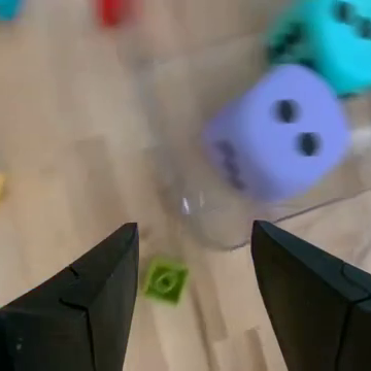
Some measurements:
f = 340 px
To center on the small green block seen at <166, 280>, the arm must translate left.
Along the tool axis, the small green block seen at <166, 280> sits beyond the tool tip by 13.4 centimetres.
